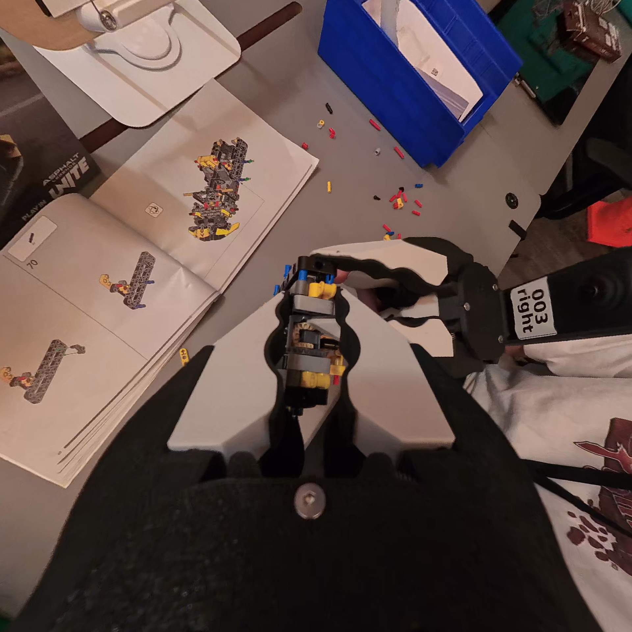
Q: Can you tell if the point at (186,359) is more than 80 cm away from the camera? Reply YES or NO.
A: NO
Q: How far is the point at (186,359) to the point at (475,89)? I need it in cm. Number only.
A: 68.1
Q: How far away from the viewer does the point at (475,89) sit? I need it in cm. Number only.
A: 49.3
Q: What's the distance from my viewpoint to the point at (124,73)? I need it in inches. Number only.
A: 13.8
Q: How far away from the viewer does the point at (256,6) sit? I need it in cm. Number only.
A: 42.5
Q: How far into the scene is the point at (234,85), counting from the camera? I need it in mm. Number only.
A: 399
